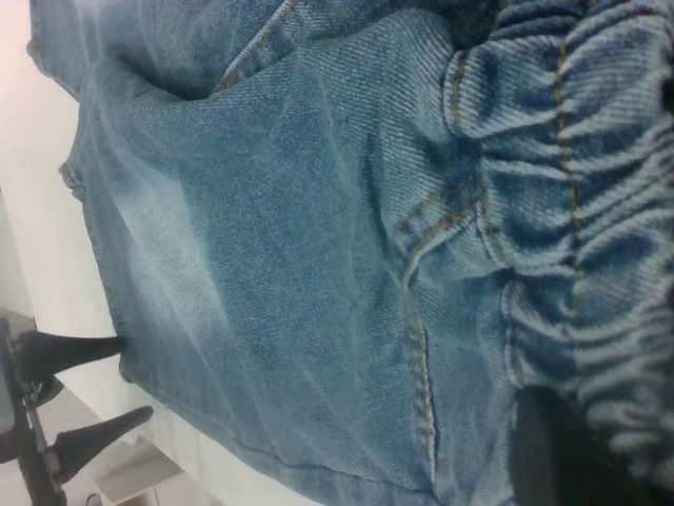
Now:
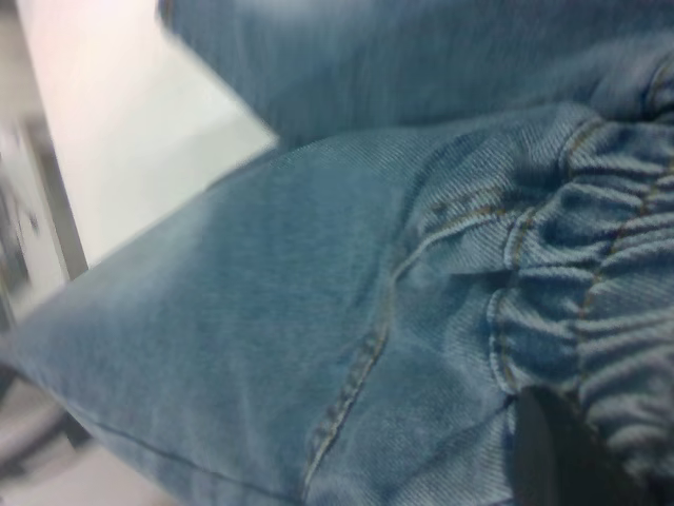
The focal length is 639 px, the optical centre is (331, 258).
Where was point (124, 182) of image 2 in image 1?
[39, 185]
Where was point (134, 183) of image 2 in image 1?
[46, 189]
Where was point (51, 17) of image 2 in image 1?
out of view
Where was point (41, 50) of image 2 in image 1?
out of view
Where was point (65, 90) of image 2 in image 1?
out of view
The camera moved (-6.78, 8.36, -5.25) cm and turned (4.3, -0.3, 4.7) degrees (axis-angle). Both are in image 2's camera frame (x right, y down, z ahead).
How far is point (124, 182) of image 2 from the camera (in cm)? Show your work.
Match in image 1: (39, 185)
Lens distortion: small
Without the rotation = (39, 185) rotated by (-4.3, 0.3, -4.7) degrees = (41, 257)
Parallax in x = 41 - 124 = -83 px
Pixels from centre = 41 - 331 = -290 px
Depth = (focal length × move right - pixels from centre × move ahead) / parallax = (639 × (-6.78) - (-290) × (-5.25)) / (-83) = (-4332.42 - 1522.5) / (-83) = -5854.92 / (-83) = 70.5 cm
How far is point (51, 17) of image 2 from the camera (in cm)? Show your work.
Match in image 1: out of view, so can't triangulate
Depth by eye ≈ 77.0 cm
